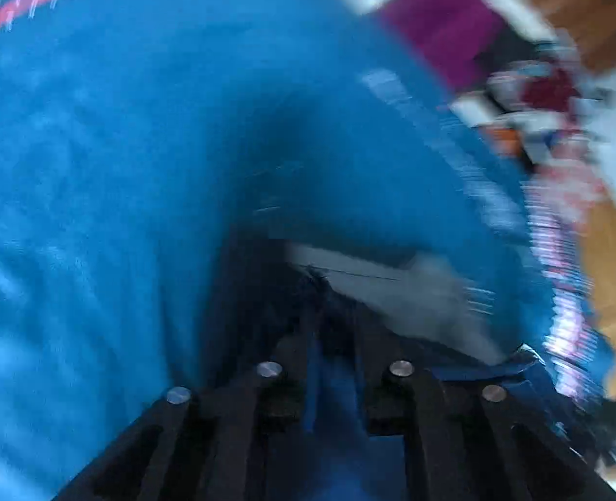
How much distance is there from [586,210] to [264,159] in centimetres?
163.0

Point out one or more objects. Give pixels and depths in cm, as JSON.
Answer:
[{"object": "purple cloth", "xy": [445, 24], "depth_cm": 87.2}, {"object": "blanket", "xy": [119, 180], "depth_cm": 16.1}]

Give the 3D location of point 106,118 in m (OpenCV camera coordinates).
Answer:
(-0.145, -0.089, 0.160)

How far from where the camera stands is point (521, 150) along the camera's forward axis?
1.116 metres

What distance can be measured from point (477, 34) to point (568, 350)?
1266 mm

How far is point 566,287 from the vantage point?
0.742 m

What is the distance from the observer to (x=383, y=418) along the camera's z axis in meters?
0.064

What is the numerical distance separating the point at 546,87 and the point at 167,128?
162.5 cm

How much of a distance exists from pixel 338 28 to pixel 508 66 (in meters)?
1.113

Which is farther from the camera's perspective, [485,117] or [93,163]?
[485,117]

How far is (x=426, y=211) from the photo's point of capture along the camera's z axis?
399 mm

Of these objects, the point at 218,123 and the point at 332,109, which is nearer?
the point at 218,123

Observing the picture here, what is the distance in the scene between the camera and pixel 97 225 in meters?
0.145

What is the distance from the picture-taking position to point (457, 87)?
109.0cm

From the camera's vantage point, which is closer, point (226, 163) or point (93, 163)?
point (93, 163)

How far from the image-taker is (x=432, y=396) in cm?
6.5

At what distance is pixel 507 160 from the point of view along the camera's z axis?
3.427 ft

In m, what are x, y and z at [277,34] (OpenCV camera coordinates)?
(-0.049, -0.287, 0.323)
